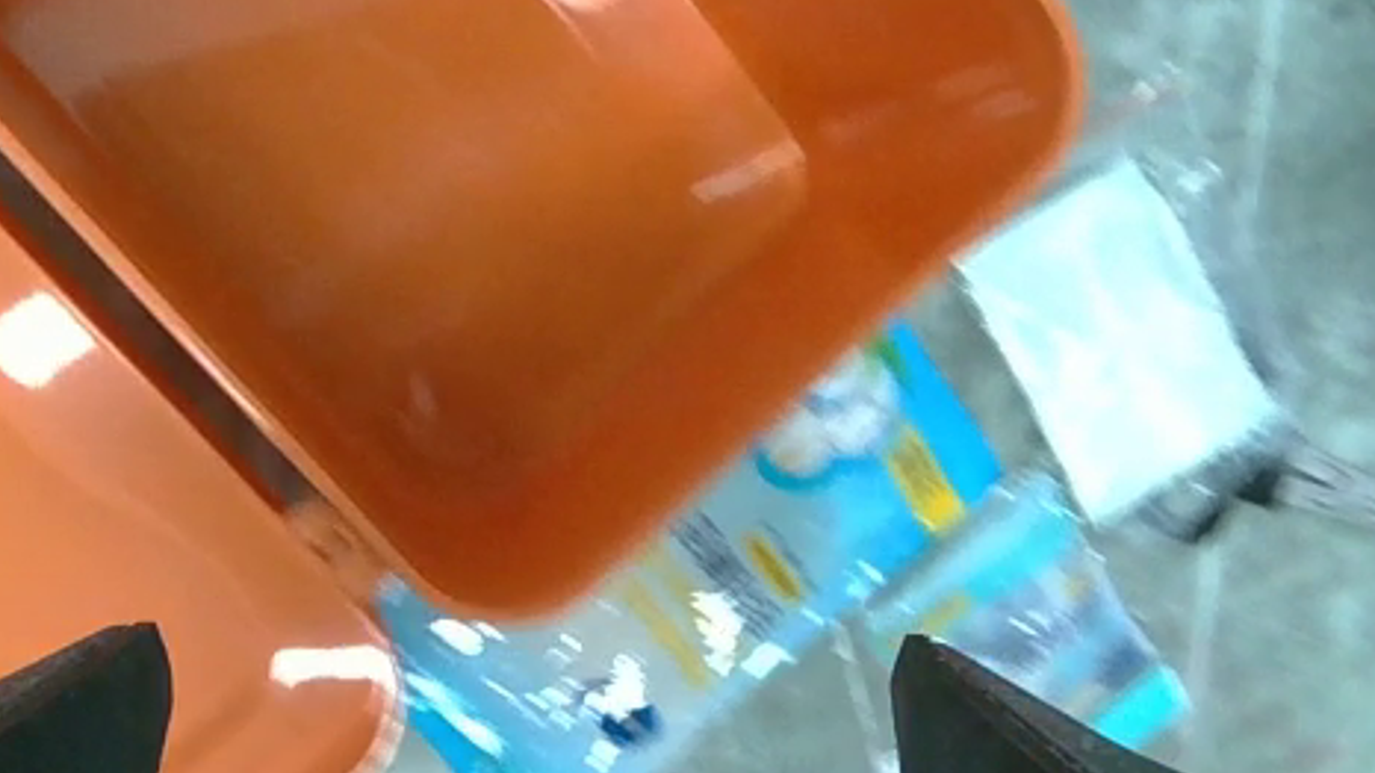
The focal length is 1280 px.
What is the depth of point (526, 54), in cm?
33.2
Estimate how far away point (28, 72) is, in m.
0.310
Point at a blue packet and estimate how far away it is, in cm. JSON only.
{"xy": [559, 706], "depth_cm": 35.5}
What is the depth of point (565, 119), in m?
0.336
